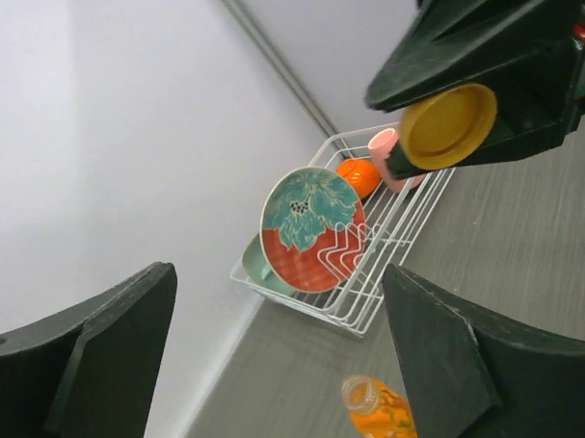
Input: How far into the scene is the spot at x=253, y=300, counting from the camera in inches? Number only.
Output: 33.0
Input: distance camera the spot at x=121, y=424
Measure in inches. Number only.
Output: 3.9
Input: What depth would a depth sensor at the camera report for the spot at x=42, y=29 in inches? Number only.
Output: 24.4
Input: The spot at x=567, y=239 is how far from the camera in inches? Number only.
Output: 19.0
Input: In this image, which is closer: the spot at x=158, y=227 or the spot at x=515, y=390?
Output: spot at x=515, y=390
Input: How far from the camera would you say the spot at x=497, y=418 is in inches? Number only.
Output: 2.8
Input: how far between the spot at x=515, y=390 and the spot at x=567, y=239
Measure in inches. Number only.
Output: 20.5
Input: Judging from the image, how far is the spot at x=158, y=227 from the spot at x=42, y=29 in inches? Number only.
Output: 14.9
